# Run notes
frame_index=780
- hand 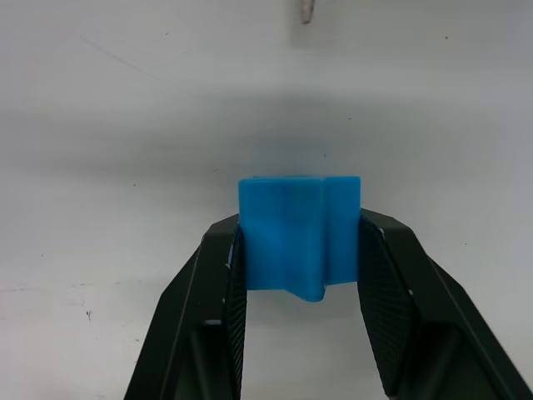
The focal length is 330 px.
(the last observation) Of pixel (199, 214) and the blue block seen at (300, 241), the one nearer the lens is the blue block seen at (300, 241).
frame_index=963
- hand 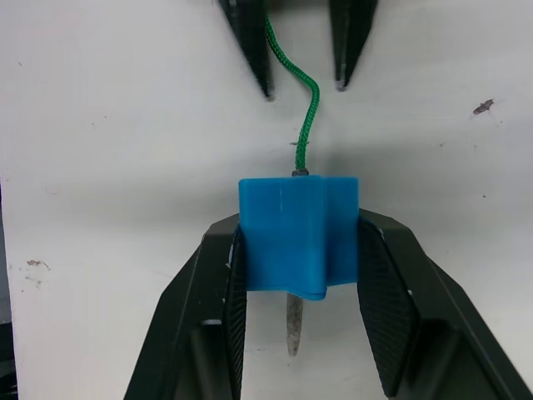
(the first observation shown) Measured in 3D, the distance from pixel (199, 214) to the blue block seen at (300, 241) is 4 cm.
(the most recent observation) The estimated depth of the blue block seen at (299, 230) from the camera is 8 cm.
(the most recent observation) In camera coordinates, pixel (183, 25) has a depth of 11 cm.
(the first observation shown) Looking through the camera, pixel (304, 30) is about 10 cm away.
